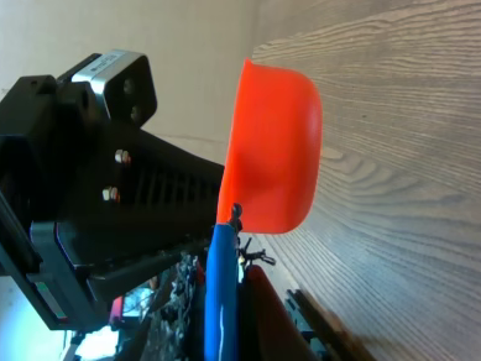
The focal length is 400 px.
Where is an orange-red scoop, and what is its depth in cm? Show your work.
Pixel: (271, 174)
Opposite edges: (260, 231), (288, 70)
Size in pixels = sqrt((288 - 260)^2 + (231 - 70)^2) = 163 px
Real size: about 5.9 cm
Distance = focal length * real size / size in pixels = 400 * 5.9 / 163 = 14.5 cm
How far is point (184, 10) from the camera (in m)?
0.83
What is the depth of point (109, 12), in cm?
77.6
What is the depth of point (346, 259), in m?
0.45
